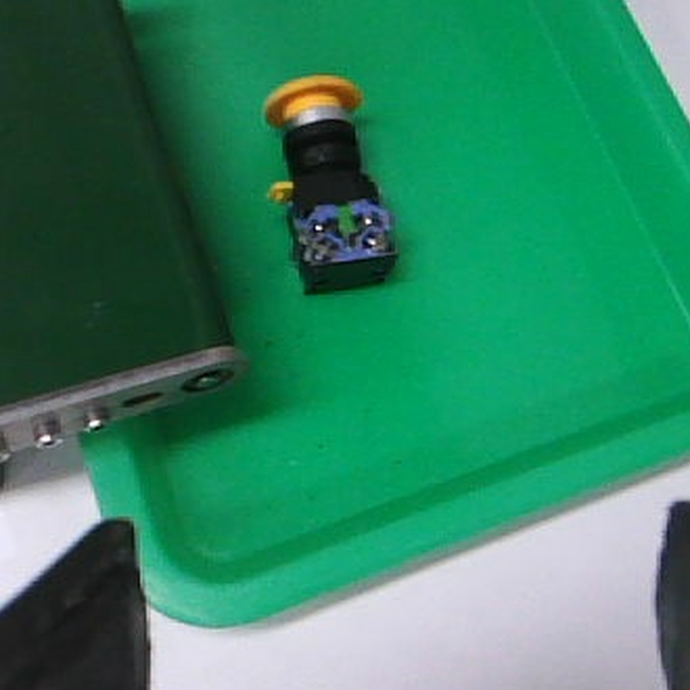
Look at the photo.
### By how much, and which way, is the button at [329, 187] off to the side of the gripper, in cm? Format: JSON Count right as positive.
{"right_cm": -2.9}

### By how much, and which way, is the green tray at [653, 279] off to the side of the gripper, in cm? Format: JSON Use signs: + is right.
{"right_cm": 10.1}

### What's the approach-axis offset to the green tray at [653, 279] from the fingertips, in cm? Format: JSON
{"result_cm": 30.5}

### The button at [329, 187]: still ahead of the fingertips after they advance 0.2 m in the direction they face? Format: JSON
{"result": true}

